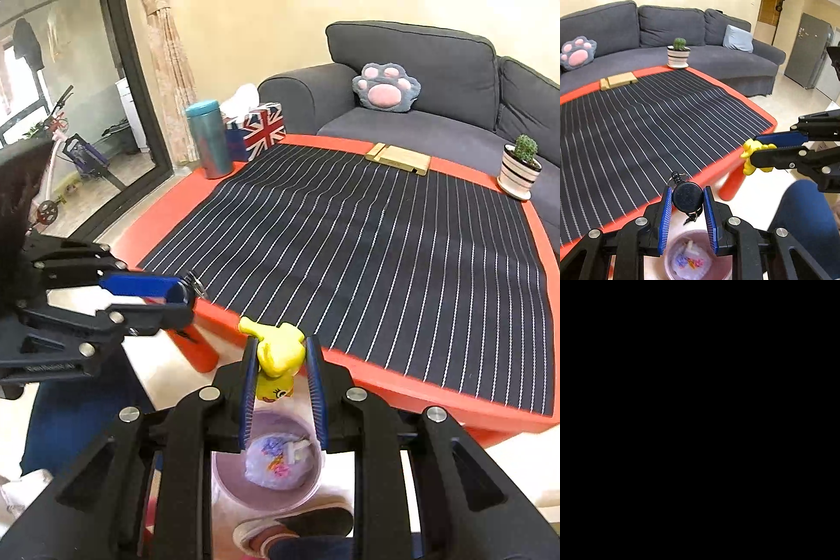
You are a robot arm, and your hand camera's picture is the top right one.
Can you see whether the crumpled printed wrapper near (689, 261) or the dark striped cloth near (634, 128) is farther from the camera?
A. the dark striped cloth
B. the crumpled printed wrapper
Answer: B. the crumpled printed wrapper
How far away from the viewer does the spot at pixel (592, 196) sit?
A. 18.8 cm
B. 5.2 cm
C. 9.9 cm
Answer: A. 18.8 cm
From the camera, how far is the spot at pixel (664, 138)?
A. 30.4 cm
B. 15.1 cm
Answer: A. 30.4 cm
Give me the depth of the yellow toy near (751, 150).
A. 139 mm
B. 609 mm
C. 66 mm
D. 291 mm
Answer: A. 139 mm
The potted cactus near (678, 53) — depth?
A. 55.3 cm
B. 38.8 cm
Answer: A. 55.3 cm
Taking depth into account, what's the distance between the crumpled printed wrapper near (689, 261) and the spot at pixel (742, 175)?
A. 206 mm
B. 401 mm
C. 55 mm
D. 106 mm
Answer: B. 401 mm
